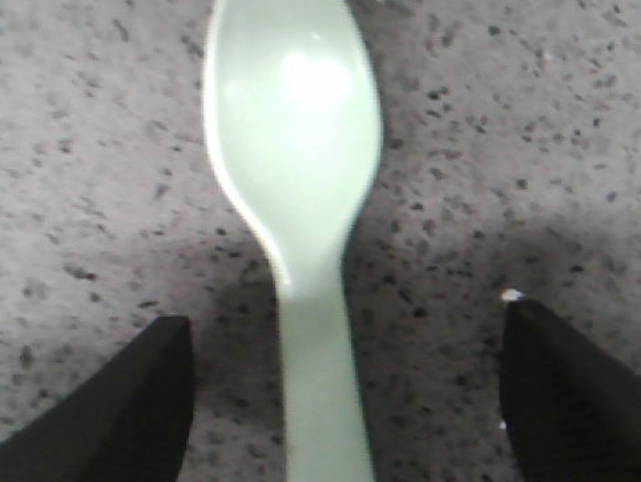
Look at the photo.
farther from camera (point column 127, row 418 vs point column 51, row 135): Point column 51, row 135
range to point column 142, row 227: 5.3 inches
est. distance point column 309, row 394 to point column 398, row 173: 1.8 inches
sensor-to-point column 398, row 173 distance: 5.1 inches
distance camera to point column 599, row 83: 5.0 inches
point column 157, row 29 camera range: 5.2 inches
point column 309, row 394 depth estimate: 4.8 inches
